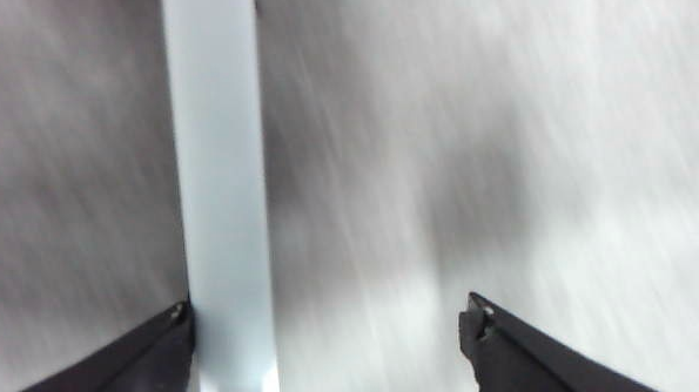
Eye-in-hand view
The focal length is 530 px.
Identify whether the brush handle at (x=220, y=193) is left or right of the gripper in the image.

left

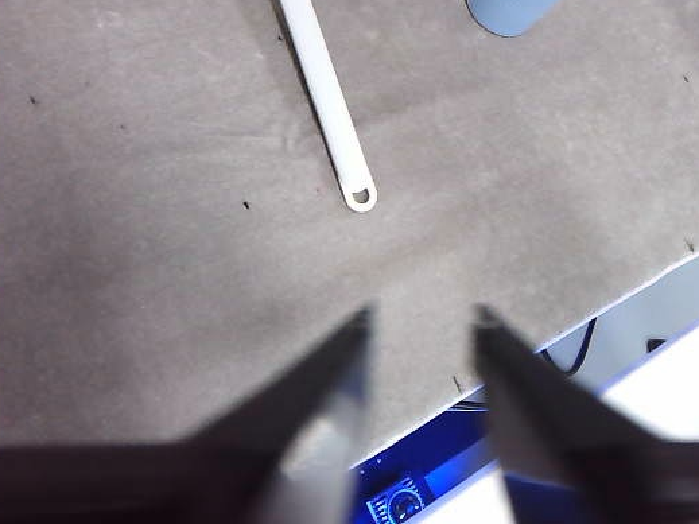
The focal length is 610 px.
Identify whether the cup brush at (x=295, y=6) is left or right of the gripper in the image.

left

